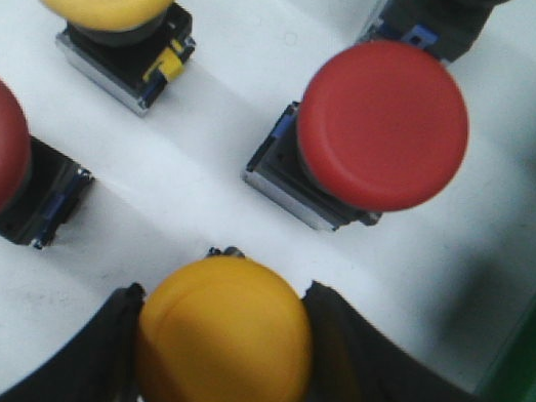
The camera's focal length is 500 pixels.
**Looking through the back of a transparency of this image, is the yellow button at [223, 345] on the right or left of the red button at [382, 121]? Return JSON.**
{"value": "right"}

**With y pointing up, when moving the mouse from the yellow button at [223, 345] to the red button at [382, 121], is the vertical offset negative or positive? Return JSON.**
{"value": "positive"}

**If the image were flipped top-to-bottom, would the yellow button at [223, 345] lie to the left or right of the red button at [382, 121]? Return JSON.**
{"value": "left"}

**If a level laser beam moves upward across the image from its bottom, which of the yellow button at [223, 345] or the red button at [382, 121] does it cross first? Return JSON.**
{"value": "the yellow button"}

